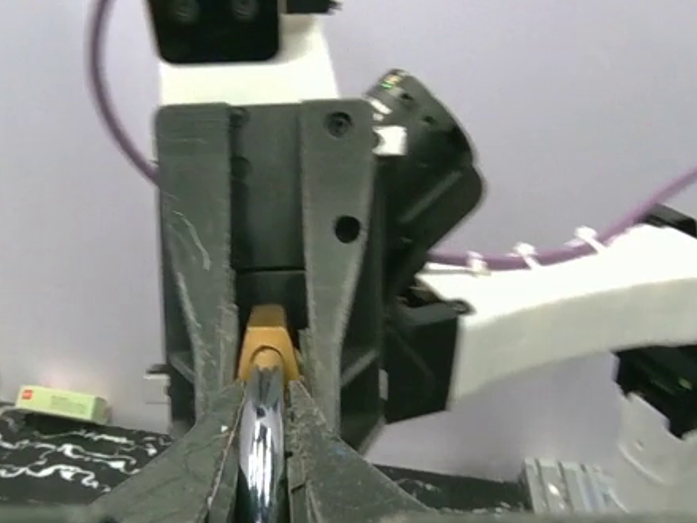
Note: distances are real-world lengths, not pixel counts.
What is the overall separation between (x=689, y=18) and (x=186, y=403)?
659 millimetres

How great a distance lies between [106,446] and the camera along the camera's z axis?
86.0 centimetres

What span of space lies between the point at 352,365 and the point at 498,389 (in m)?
0.714

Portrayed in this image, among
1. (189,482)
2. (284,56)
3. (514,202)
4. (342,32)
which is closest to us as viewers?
(189,482)

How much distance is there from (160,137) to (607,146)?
63.0 centimetres

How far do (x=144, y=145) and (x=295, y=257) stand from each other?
2.040 feet

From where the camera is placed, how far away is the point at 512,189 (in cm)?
76.1

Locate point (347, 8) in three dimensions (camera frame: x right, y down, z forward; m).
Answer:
(-0.003, -0.251, 0.704)

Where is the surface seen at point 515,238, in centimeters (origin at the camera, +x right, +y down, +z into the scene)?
(18.1, -2.4, 78.3)

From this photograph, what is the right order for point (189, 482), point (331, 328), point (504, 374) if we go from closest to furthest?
point (189, 482) → point (331, 328) → point (504, 374)

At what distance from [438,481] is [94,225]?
1.765 ft

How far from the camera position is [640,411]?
49.2 cm

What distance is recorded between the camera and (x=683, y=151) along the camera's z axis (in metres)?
0.733

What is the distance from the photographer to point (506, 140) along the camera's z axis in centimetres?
74.2

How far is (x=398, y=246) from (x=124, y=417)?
745mm

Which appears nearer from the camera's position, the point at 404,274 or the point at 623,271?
the point at 404,274

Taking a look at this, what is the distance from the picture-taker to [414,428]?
89.1 cm

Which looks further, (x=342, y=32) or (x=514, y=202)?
(x=514, y=202)

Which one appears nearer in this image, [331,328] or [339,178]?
[331,328]

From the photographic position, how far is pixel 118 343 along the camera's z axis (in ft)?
2.903

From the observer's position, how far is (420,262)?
1.045 ft

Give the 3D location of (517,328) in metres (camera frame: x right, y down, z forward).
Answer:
(0.085, 0.035, 0.360)

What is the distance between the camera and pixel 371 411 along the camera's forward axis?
20.9 cm
